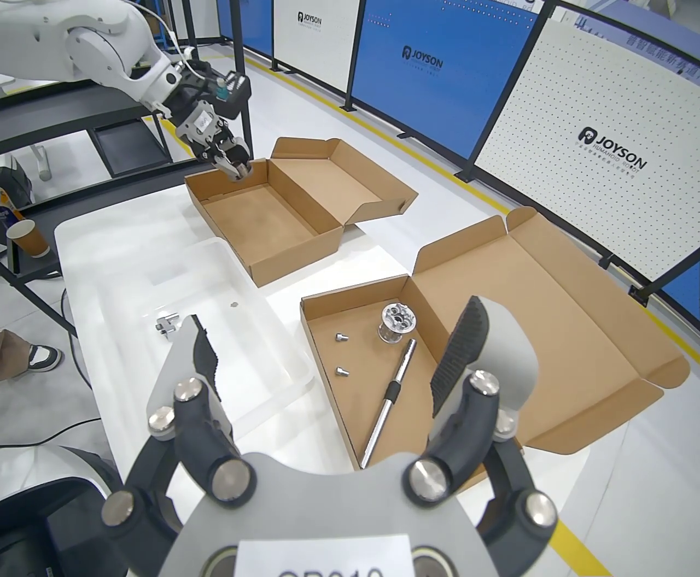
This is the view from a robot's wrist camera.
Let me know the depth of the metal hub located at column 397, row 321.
approx. 0.43 meters
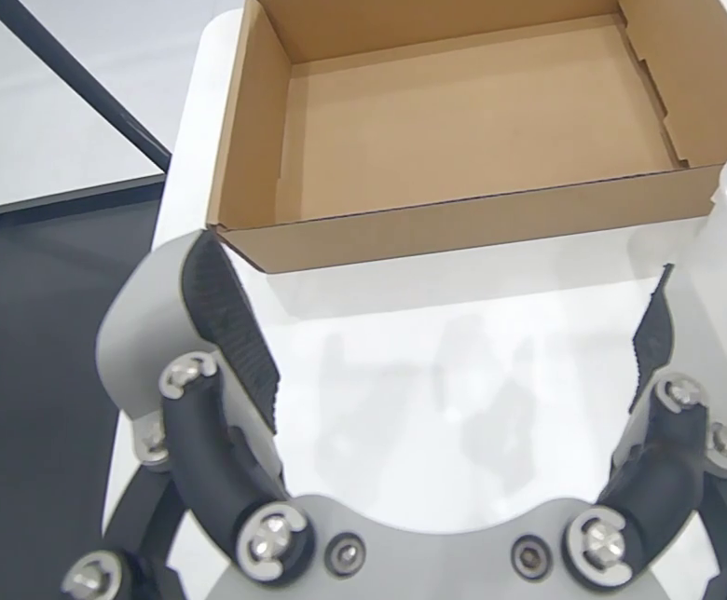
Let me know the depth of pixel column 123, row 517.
approx. 0.09 meters
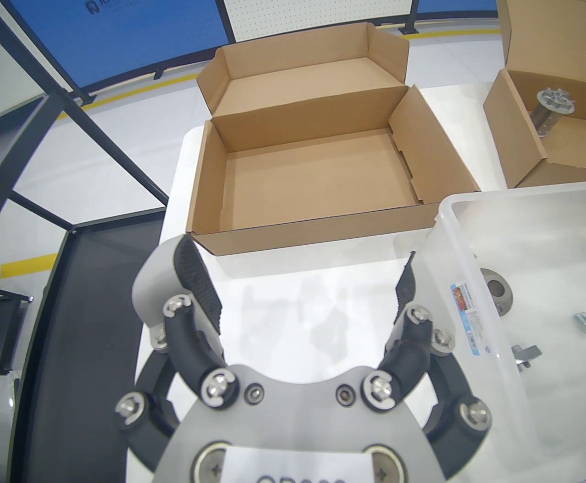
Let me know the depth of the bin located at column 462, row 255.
approx. 0.17 meters
